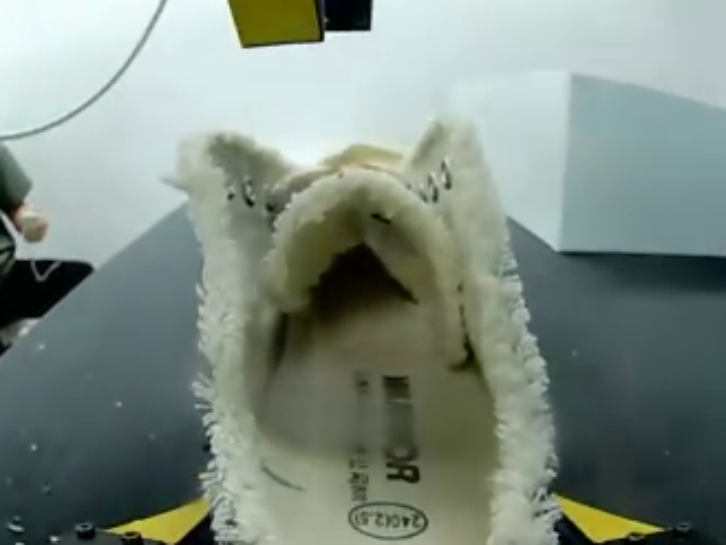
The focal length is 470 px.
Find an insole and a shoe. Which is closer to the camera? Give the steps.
Insole: at (378, 431), depth ~ 11.9 cm
Shoe: at (389, 321), depth ~ 14.6 cm
Compare the depths: 11.9 < 14.6
Answer: insole
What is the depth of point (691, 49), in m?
1.202
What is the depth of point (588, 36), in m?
1.215
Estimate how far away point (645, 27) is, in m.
1.181
